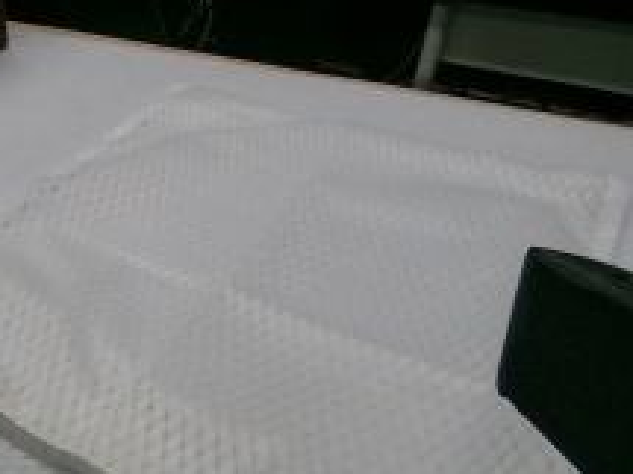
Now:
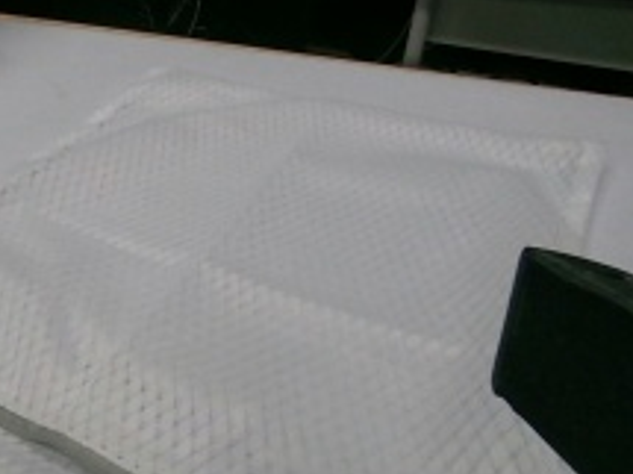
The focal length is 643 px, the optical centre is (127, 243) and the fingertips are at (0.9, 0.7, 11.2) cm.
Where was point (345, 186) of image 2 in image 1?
[368, 213]
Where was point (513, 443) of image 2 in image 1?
out of view
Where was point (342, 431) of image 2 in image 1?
[369, 468]
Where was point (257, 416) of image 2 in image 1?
[283, 449]
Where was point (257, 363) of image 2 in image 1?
[282, 393]
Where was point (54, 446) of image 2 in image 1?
[76, 472]
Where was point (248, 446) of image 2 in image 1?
out of view
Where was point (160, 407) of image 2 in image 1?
[184, 436]
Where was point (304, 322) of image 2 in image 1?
[329, 352]
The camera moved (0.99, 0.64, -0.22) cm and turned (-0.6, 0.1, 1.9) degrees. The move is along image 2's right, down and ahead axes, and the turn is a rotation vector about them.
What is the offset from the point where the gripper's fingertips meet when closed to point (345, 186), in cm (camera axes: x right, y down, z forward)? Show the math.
In image 1: (368, 213)
Lens distortion: small
Without the rotation = (368, 213) rotated by (0.6, -0.1, -1.9) degrees = (366, 198)
Shift in x = 366 − 345 = 21 px
Pixels from centre = 366 − 127 = 239 px
Depth = (focal length × move right − pixels from centre × move ahead) / shift = (643 × 0.99 − 239 × (-0.22)) / 21 = (636.57 − (-52.58)) / 21 = 689.15 / 21 = 32.8 cm
Right of the camera = (x − centre x) × depth / focal length = (345 − 127) × 32.8 / 643 = 11.1 cm
Down from the camera = (y − centre y) × depth / focal length = (186 − 243) × 32.8 / 643 = -2.9 cm
Offset = (right, down, depth) − fingertips = (11.1, -2.9, 32.8) − (0.9, 0.7, 11.2) = (10.2, -3.6, 21.6) cm
Between the fingers? no
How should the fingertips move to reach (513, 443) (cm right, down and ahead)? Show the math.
In image 1: out of view, so can't triangulate
Depth by eye ≈ 20.5 cm
Right of the camera = (x − centre x) × depth / focal length = (513 − 127) × 20.5 / 643 = 12.3 cm
Down from the camera = (y − centre y) × depth / focal length = (443 − 243) × 20.5 / 643 = 6.4 cm
Offset = (right, down, depth) − fingertips = (12.3, 6.4, 20.5) − (0.9, 0.7, 11.2) = (11.4, 5.7, 9.3) cm
Between the fingers? no
